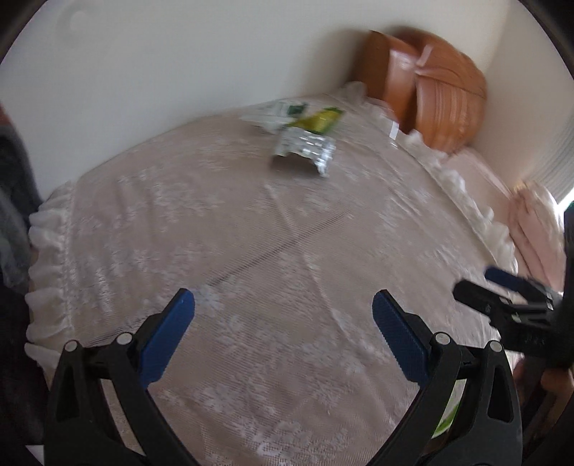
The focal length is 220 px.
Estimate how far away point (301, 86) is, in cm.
39.9
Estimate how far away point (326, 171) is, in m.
0.29
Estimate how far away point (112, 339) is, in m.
0.15
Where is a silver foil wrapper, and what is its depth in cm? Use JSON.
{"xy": [311, 146], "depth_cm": 27.1}
